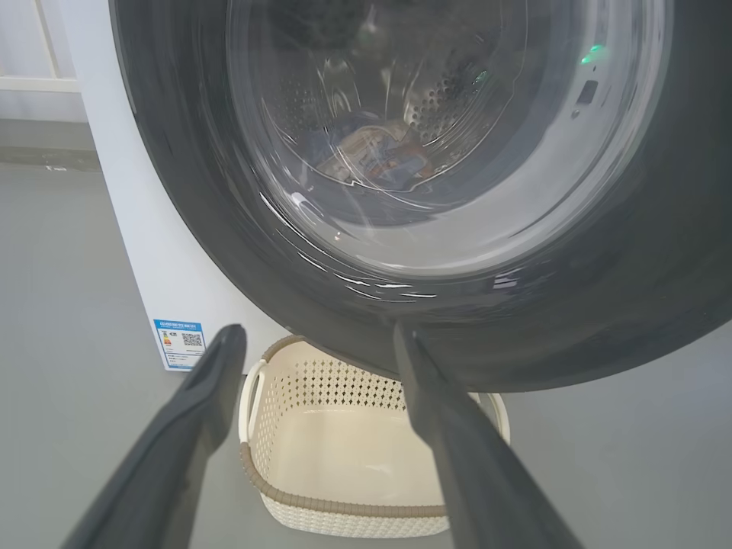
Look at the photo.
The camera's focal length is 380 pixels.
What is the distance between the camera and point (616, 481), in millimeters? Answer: It's about 546 millimeters away.
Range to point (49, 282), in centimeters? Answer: Estimated at 65.3 centimeters.
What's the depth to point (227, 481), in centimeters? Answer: Roughly 46.7 centimeters.
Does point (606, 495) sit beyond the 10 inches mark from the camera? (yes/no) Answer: yes
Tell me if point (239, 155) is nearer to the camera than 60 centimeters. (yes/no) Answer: yes
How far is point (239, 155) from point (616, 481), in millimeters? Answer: I'd say 656 millimeters.
